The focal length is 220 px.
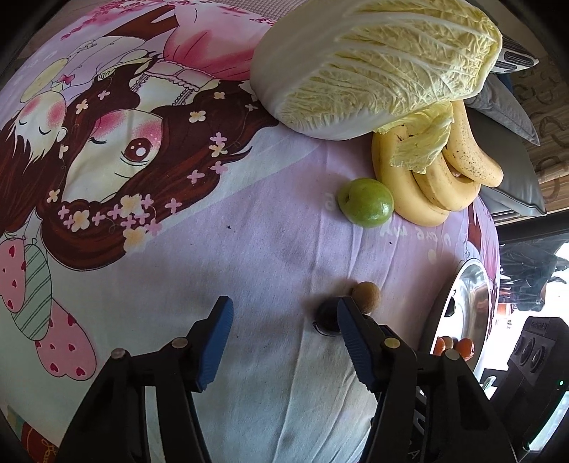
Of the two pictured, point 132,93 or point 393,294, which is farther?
point 393,294

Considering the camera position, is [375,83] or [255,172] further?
[255,172]

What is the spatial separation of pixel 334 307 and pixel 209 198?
0.111 m

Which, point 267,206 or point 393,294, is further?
point 393,294

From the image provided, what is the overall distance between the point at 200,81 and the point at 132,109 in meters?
0.061

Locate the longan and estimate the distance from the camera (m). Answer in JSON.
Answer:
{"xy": [366, 292], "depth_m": 0.154}

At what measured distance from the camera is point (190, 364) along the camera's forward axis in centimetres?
6.6

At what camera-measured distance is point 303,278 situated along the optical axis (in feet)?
0.497

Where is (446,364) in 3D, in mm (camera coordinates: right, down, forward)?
(65, 47, 59)

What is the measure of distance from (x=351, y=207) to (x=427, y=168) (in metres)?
0.081

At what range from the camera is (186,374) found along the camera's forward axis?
0.061m

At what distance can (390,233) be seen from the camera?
193 millimetres

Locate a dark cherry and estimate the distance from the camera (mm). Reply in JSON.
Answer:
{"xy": [326, 317], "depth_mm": 142}

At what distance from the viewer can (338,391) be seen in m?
0.152

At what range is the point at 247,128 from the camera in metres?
0.149

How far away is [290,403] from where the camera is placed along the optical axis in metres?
0.135

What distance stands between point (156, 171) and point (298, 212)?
10.4cm

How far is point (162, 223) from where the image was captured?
120mm

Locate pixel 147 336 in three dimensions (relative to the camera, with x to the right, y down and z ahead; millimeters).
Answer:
(-85, 57, 108)
